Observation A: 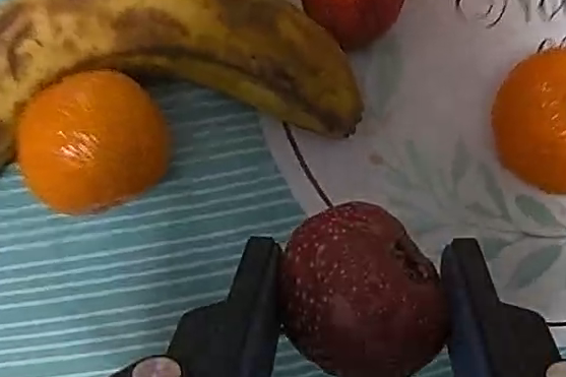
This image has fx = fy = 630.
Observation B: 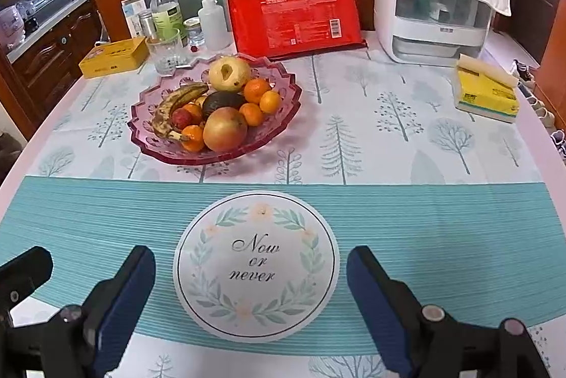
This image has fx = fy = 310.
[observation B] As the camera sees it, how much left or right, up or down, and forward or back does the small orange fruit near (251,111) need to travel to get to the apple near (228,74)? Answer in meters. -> left 0.038, then up 0.070, then forward 0.029
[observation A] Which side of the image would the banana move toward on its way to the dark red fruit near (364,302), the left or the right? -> right
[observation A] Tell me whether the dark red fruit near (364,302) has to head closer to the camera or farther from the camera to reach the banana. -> farther
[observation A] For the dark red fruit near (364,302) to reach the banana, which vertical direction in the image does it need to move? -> up
